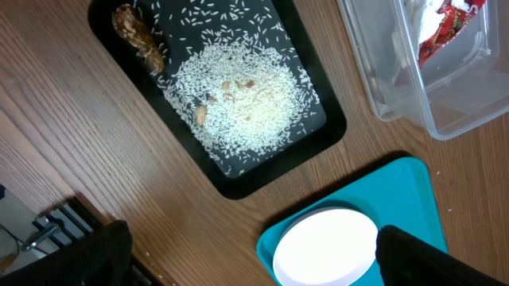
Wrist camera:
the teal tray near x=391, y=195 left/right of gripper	right
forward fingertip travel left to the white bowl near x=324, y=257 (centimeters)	25.1
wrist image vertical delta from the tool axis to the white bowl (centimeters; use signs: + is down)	30.9
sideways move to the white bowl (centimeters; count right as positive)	12.1
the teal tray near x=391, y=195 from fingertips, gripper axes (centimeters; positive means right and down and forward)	(22.9, 19.8, 28.1)
